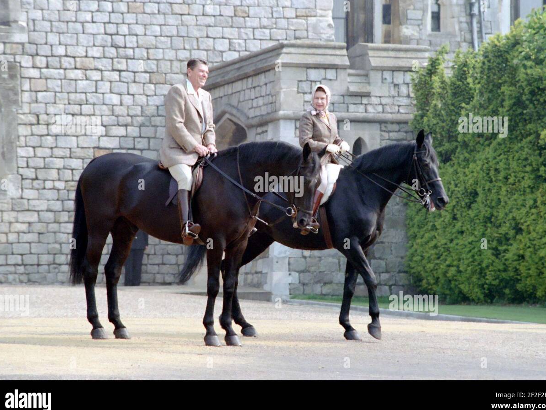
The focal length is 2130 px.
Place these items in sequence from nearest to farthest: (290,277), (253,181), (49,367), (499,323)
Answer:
(49,367) → (253,181) → (499,323) → (290,277)

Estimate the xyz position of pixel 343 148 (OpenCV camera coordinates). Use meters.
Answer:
(0.72, -0.58, 21.95)

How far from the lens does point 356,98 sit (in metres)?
35.6

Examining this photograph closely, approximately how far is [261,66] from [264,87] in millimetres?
380

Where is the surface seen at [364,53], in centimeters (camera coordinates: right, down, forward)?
(155, -256, 3609)

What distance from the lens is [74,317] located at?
2693 centimetres

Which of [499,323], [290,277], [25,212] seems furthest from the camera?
[25,212]

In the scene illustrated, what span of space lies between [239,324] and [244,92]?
53.5 feet

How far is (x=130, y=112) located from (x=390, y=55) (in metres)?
8.54

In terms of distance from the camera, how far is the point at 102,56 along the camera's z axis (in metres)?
42.9

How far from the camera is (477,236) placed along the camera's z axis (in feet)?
107

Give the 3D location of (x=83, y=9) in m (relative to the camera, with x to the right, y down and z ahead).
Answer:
(-3.80, -3.93, 42.79)

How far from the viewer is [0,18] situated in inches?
1654

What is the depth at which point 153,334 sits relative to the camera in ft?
71.7

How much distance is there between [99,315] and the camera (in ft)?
89.6

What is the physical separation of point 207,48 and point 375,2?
25.3 ft

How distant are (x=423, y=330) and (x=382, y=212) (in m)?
1.71

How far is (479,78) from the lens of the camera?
110 ft

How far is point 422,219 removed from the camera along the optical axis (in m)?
35.4

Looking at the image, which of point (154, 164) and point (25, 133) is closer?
point (154, 164)

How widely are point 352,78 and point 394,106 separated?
93cm

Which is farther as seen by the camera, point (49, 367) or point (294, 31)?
point (294, 31)

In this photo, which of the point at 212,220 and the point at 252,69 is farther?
the point at 252,69
